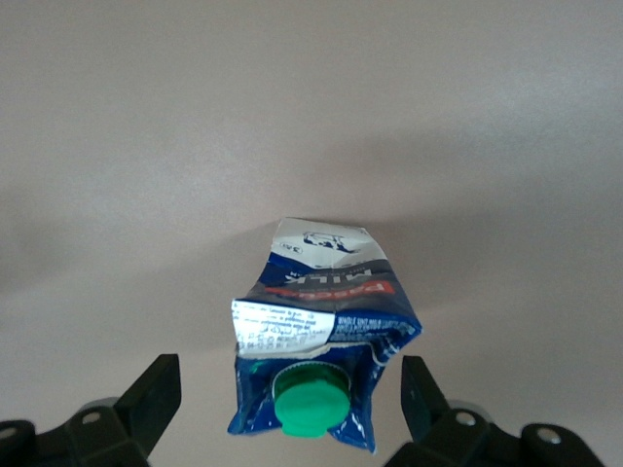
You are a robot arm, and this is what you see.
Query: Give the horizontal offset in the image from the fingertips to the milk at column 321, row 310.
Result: 0.013 m to the right
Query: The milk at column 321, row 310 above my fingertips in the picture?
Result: yes
